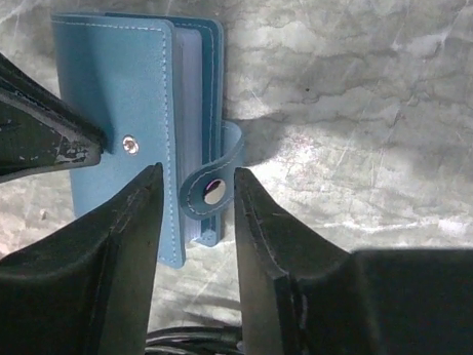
Please report the left/right offset of the blue card holder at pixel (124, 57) from the gripper. A rough figure will do. Answer in a sentence.
The horizontal offset in the image from the tool tip to the blue card holder is 3 centimetres left.
From this vantage point, how far off is the blue card holder? A rough figure will do. Answer in a sentence.
The image puts the blue card holder at a depth of 17 centimetres.
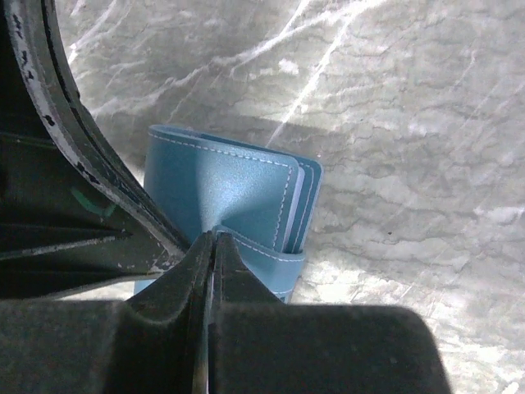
From this vantage point, how far off is the card holder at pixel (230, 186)? A rough figure will do. Answer in a sentence.
The image puts the card holder at a depth of 15 centimetres.
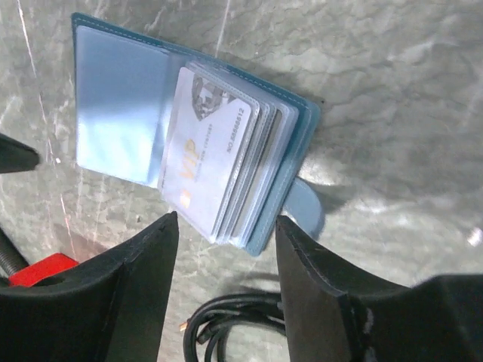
From this vantage point, how far off is the card holder at pixel (130, 63)? A rough figure will do. Answer in a sentence.
The image puts the card holder at pixel (130, 63) at a depth of 19 centimetres.
